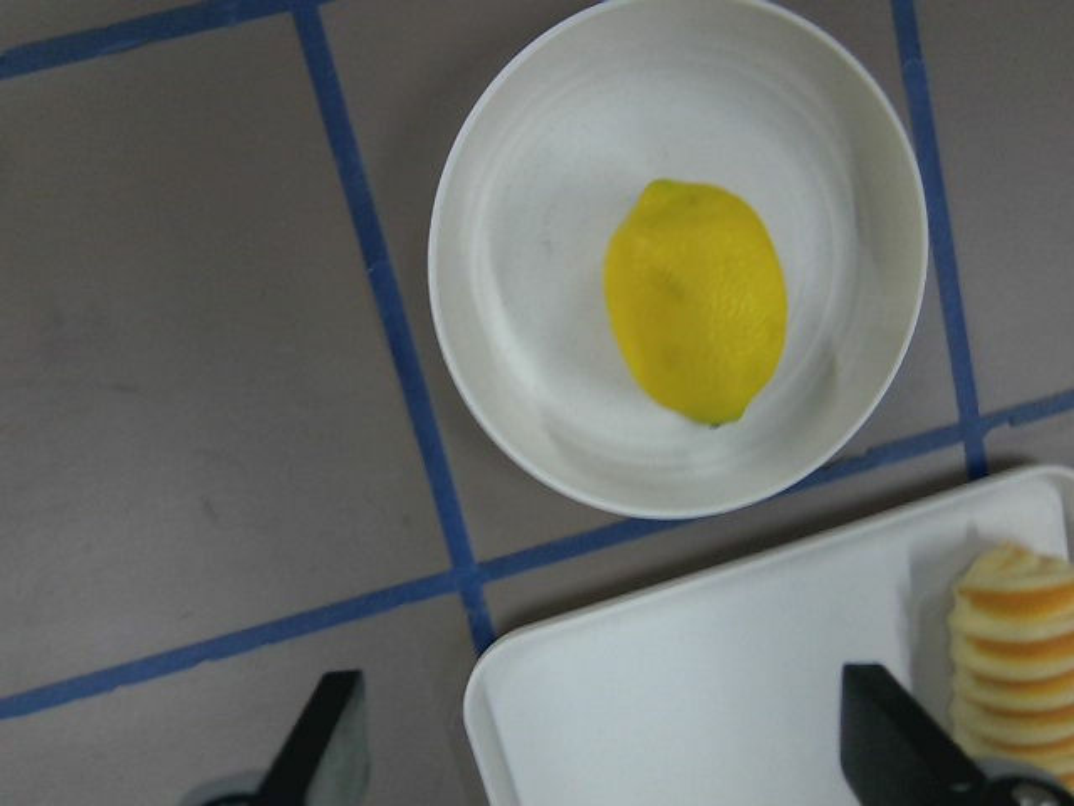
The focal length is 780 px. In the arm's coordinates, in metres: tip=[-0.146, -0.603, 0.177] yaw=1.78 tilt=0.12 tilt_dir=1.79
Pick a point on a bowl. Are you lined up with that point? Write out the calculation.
Bowl: at (732, 93)
Going straight down, the gripper lands at: (518, 494)
Error right in the image ≈ 0.087 m
Error up in the image ≈ 0.161 m
Image right, in the arm's axes = (cos(yaw), sin(yaw)) = (cos(1.78), sin(1.78)) = (-0.208, 0.978)
Image up, in the arm's axes = (-sin(yaw), cos(yaw)) = (-0.978, -0.208)
Move = error right × image right + error up × image up = 0.087 × (-0.208, 0.978) + 0.161 × (-0.978, -0.208) = (-0.176, 0.052) m
Goal = tip + move = (-0.146, -0.603) + (-0.176, 0.052) = (-0.322, -0.551) m
Distance to move = √((-0.176)² + 0.052²) = 0.184 m
Lined up (within 0.02 m)? 0.184 ≥ 0.02, so no
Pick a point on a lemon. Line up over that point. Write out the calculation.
Lemon: at (695, 294)
Going straight down, the gripper lands at: (518, 494)
Error right in the image ≈ 0.055 m
Error up in the image ≈ 0.081 m
Image right, in the arm's axes = (cos(yaw), sin(yaw)) = (cos(1.78), sin(1.78)) = (-0.208, 0.978)
Image up, in the arm's axes = (-sin(yaw), cos(yaw)) = (-0.978, -0.208)
Move = error right × image right + error up × image up = 0.055 × (-0.208, 0.978) + 0.081 × (-0.978, -0.208) = (-0.091, 0.037) m
Goal = tip + move = (-0.146, -0.603) + (-0.091, 0.037) = (-0.237, -0.566) m
Distance to move = √((-0.091)² + 0.037²) = 0.098 m
Lined up to begin with (within 0.02 m)? 0.098 ≥ 0.02, so no
